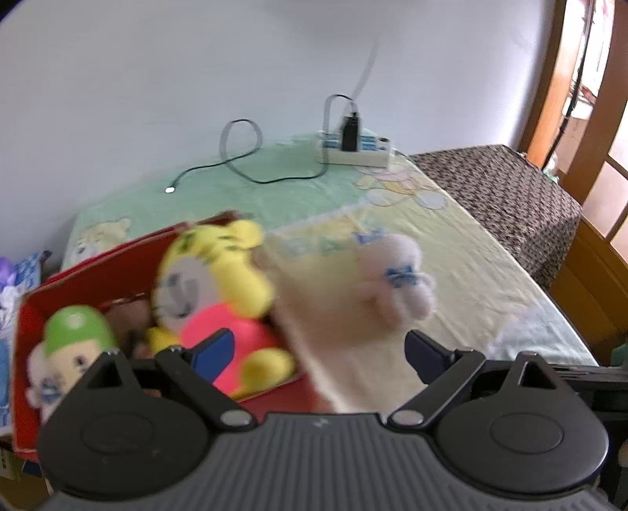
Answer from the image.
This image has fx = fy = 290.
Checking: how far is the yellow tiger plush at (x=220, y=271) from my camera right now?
roughly 210 mm

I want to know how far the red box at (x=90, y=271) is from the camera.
roughly 239 mm

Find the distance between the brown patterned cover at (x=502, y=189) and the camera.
roughly 794 mm

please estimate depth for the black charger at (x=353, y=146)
roughly 552 mm

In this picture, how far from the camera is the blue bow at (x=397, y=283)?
roughly 338 mm

